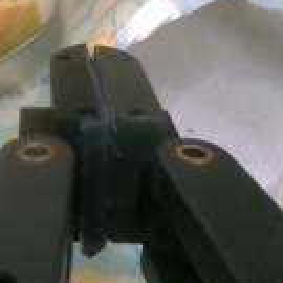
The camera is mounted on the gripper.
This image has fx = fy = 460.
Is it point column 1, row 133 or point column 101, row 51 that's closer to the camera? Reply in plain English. Point column 101, row 51 is closer to the camera.
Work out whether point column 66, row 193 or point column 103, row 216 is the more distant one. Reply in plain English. Point column 103, row 216, by depth.
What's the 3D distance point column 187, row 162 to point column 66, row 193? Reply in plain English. Straight line: 2.3 cm.
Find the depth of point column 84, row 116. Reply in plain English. It's about 9.0 cm away.
